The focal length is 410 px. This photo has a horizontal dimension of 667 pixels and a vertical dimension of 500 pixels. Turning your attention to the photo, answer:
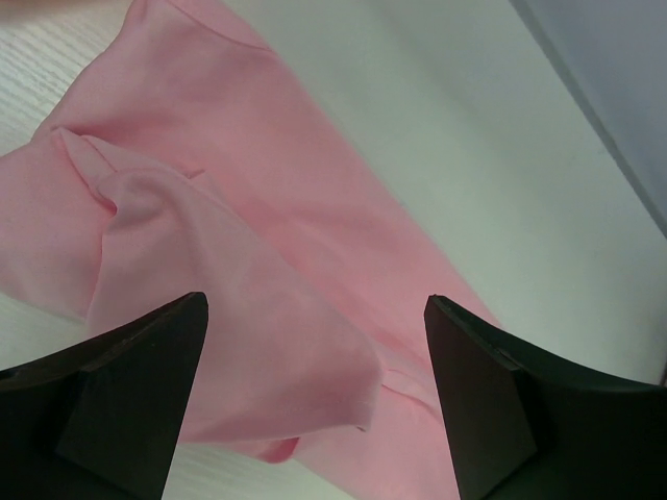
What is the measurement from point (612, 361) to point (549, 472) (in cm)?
46.2

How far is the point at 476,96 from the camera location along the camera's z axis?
29.9cm

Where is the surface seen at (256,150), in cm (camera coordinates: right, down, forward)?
(-3.9, -5.7, 21.9)

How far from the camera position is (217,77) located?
205 mm

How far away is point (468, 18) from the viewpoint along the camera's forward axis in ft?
0.946

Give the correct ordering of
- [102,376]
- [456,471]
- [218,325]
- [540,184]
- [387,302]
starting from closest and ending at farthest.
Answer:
[102,376]
[456,471]
[218,325]
[387,302]
[540,184]

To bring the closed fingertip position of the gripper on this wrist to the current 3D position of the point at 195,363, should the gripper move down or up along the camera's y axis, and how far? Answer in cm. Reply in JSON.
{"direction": "down", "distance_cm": 1.9}

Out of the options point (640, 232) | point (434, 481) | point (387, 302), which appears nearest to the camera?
point (387, 302)

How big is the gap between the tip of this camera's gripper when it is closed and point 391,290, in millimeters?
132

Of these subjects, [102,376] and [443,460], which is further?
[443,460]

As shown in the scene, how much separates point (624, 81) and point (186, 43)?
36.4 cm

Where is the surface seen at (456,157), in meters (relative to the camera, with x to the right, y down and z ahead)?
(0.092, -0.071, 0.294)

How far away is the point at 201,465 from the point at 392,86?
9.87 inches

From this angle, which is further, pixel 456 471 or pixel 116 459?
pixel 456 471

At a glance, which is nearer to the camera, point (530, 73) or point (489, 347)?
point (489, 347)

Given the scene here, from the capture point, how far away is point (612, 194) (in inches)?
15.96

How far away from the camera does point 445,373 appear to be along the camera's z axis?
122 mm

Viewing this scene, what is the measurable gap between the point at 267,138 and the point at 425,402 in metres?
0.213

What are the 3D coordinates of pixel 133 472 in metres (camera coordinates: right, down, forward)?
(-0.047, 0.051, 0.096)

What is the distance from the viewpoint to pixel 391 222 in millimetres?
269

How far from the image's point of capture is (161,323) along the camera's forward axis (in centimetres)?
11.2

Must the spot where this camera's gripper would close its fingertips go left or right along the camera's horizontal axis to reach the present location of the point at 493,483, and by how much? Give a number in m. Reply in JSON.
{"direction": "right", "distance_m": 0.041}

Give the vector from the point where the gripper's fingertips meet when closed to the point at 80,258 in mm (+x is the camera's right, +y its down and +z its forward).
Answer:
(-94, -16, 11)

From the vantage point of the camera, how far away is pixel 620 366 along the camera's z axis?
445mm

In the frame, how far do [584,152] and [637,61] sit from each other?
79 mm

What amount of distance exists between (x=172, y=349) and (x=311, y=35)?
19.2 centimetres

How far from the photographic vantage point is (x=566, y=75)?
0.356 metres
